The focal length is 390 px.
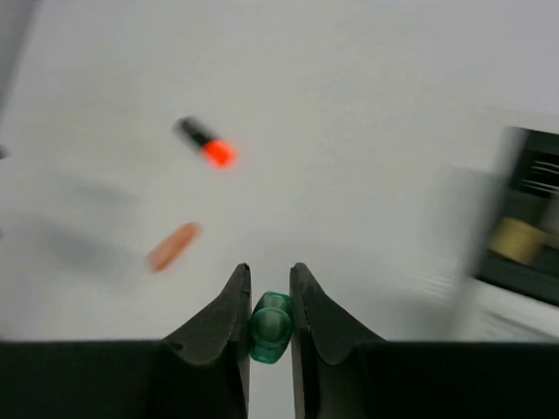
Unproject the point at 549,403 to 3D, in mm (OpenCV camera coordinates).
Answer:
(22, 16, 31)

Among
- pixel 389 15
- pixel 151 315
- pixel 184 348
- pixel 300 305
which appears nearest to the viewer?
pixel 184 348

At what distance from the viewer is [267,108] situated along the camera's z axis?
508 mm

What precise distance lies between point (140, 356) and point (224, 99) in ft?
1.77

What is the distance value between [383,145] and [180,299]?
31.7 cm

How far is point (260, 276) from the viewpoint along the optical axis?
18.30 inches

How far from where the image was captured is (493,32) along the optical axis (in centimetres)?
40.7

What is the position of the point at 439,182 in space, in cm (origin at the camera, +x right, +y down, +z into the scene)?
(16.4, -2.7, 40.0)

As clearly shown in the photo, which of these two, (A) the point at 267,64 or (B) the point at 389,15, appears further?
(A) the point at 267,64

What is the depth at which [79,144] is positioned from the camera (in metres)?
0.66

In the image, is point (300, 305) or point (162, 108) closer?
point (300, 305)

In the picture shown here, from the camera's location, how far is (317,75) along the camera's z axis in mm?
487

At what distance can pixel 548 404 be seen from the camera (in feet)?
0.10

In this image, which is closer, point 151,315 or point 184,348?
point 184,348

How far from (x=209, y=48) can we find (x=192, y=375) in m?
0.60

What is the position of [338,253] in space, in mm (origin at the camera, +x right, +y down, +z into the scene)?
(65, 48, 431)

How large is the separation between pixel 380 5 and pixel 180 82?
29.7 cm

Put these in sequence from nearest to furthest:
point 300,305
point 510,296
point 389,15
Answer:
point 300,305 → point 510,296 → point 389,15

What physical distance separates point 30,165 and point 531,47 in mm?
779

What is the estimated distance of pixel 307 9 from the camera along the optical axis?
514 mm

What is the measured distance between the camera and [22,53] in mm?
839

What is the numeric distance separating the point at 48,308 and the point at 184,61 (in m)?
0.44

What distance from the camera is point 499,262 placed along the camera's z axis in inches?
9.90
